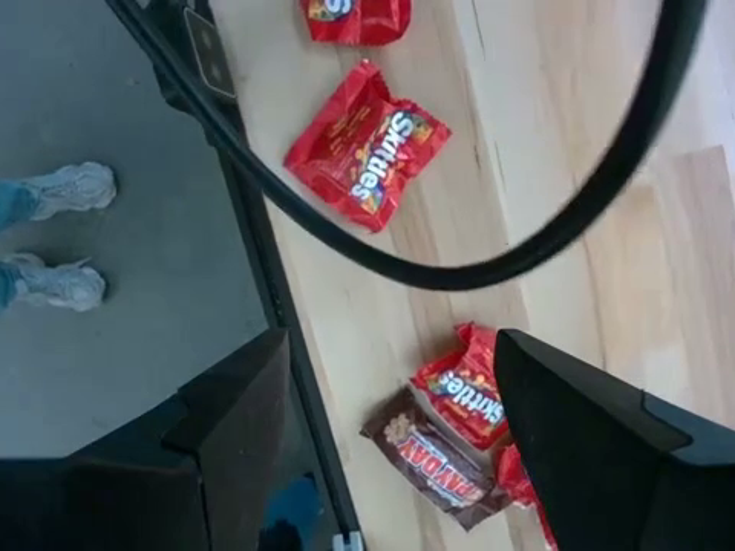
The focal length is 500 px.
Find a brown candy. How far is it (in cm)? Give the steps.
Pixel: (438, 469)
Edges: (382, 408), (484, 517)
Apparent span = √((484 - 382)² + (517 - 408)²) = 149 px
True span ≈ 9.5 cm
Depth = focal length × true span / apparent span = 500 × 9.5 / 149 = 31.9 cm
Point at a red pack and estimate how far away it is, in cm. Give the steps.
Pixel: (372, 138)
Edges: (326, 202), (406, 99)
Apparent span = √((406 - 326)² + (202 - 99)²) = 130 px
True span ≈ 7.6 cm
Depth = focal length × true span / apparent span = 500 × 7.6 / 130 = 29.2 cm
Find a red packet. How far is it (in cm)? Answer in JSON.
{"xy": [455, 380], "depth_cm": 29.6}
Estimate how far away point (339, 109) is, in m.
0.293
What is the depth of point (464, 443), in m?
0.318
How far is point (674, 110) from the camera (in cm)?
28.9
